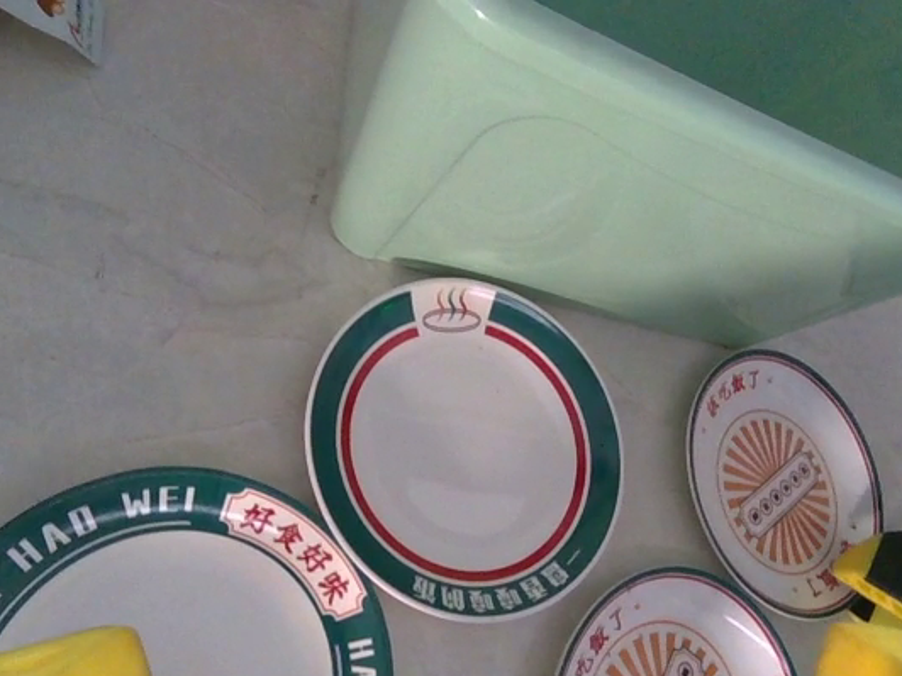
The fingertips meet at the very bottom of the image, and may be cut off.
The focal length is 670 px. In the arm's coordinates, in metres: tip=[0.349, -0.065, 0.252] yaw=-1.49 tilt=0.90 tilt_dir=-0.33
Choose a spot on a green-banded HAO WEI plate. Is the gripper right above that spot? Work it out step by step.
Green-banded HAO WEI plate: pixel (195, 612)
Where the gripper would land: (236, 654)
Offset right in the picture ≈ -0.019 m
Offset up in the picture ≈ 0.017 m
Picture right, in the arm's axes = (cos(yaw), sin(yaw)) = (cos(-1.49), sin(-1.49)) = (0.081, -0.997)
Picture up, in the arm's axes = (-sin(yaw), cos(yaw)) = (0.997, 0.081)
Move = offset right · picture right + offset up · picture up = -0.019 · (0.081, -0.997) + 0.017 · (0.997, 0.081) = (0.015, 0.020) m
New position = tip + move = (0.349, -0.065) + (0.015, 0.020) = (0.364, -0.045) m
Length of the move = √(0.015² + 0.020²) = 0.025 m
Lined up (within 0.02 m)? 0.025 ≥ 0.02, so no
